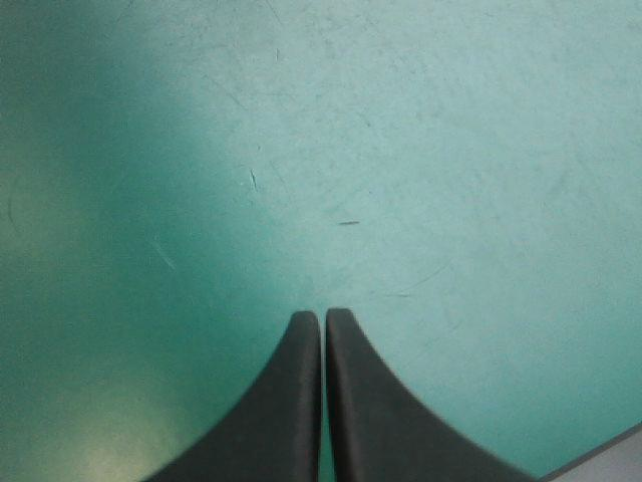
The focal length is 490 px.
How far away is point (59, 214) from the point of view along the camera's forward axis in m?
0.229

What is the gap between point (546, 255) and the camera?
22.1 cm

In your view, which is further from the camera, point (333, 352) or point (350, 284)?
point (350, 284)

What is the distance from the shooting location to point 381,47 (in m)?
0.252

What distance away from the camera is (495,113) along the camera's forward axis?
241 millimetres

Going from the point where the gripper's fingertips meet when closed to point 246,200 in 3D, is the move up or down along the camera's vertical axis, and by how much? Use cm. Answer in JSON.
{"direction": "up", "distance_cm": 3.9}

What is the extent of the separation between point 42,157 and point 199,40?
95mm

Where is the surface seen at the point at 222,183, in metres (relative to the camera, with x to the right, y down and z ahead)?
(-0.045, -0.016, 0.233)

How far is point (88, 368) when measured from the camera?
0.211m

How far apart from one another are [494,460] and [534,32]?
0.244 m

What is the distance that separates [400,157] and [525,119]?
0.063 meters

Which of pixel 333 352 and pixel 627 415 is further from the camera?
pixel 627 415

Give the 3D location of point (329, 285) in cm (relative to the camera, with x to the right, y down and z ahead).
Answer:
(0.5, 3.1, 21.9)

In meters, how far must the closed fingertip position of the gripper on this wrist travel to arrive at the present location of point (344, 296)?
0.098

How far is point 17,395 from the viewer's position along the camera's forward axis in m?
0.208

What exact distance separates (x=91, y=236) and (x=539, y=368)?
0.202 m

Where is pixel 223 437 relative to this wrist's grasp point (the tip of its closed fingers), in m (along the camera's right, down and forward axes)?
(-0.015, -0.001, -0.051)

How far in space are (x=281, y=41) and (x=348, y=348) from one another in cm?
19.7

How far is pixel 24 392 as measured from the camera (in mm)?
208

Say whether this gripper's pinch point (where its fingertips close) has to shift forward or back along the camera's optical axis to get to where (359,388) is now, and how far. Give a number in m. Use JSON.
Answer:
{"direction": "back", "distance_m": 0.038}

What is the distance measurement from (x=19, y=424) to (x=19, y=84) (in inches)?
6.22

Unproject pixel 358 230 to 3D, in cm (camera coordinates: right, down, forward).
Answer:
(1.9, 0.6, 22.7)

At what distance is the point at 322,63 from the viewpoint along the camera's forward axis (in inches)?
9.83

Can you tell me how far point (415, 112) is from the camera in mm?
242

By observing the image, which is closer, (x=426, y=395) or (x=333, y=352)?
(x=333, y=352)
